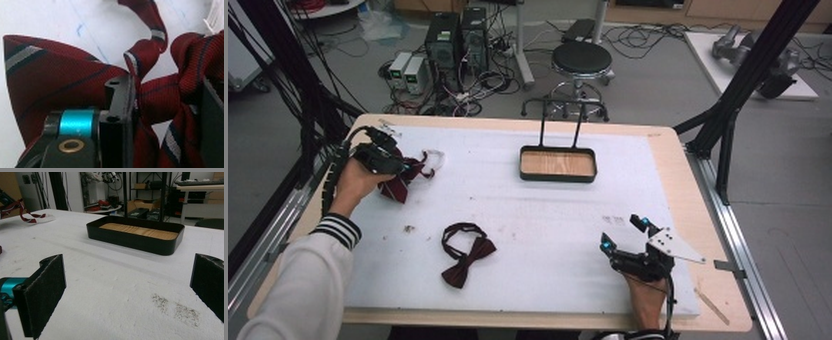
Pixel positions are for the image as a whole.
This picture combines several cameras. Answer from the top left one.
Which of these two is further from the camera: pixel 42,108, pixel 129,36? Tell me briefly.

It's pixel 129,36.

distance from camera to pixel 90,26? Tell me briefly.

Its depth is about 18.9 centimeters.

Pick the nearer of pixel 101,36 and pixel 172,108. Tell me briefly.

Pixel 172,108 is nearer the lens.

Along the viewing direction, how far away is pixel 149,104? Tell me briefly.

10.9 centimeters.

Let me know the depth of pixel 180,144. Tell me briefly.

Around 9.6 centimeters.

Estimate, in the real 3D scene, the distance from pixel 180,144 to pixel 101,36. Tell me briefly.

That's roughly 10.6 centimeters.

